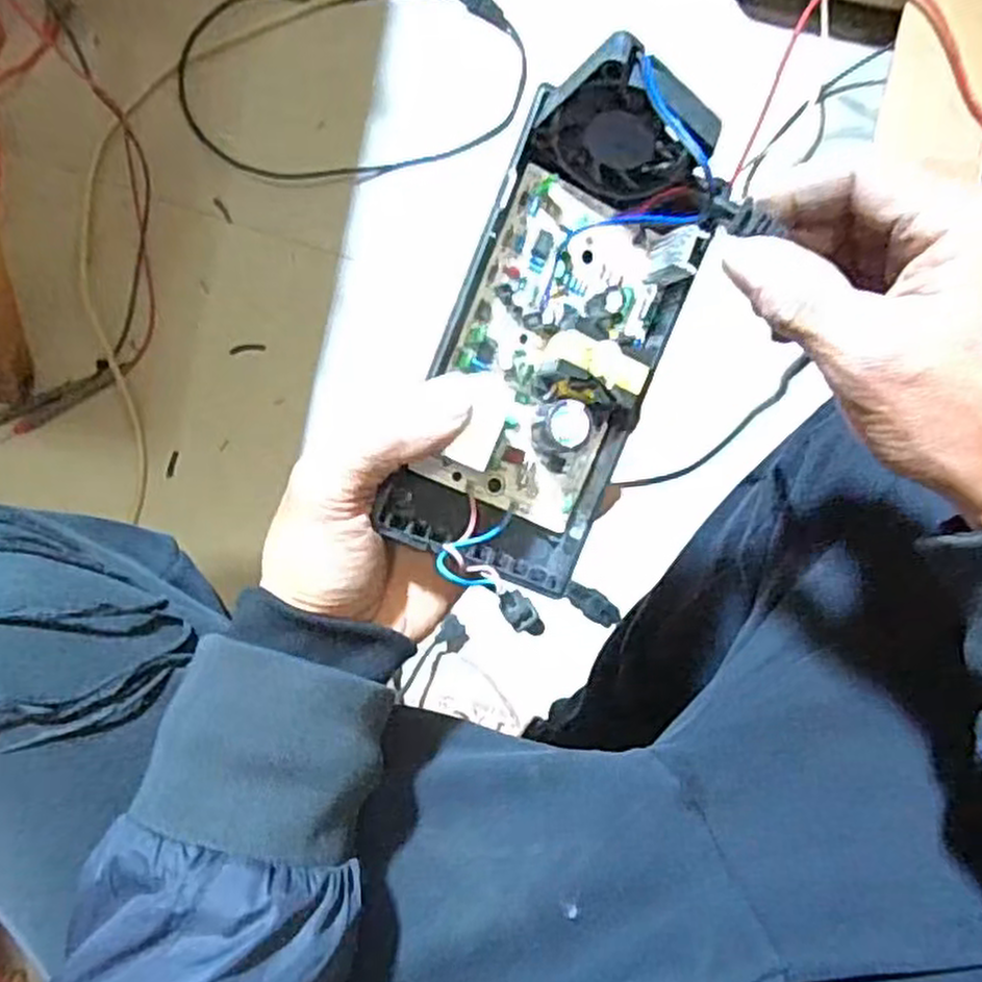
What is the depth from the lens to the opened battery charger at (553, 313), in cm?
29.6
